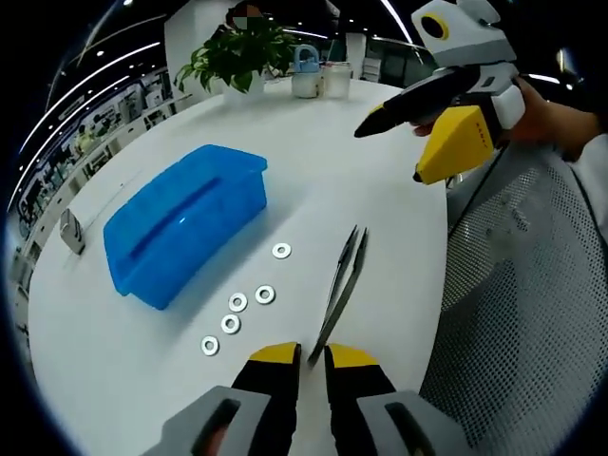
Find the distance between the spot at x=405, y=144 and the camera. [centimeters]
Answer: 30.9 centimeters.
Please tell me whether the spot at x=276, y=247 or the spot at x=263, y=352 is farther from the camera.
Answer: The spot at x=276, y=247.
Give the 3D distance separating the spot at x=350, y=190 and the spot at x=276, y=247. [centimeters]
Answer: 10.9 centimeters.
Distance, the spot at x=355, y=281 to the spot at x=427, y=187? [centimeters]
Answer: 17.7 centimeters.
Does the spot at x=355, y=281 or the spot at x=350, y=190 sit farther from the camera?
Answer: The spot at x=350, y=190.
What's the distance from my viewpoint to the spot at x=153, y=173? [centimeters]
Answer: 28.1 centimeters.
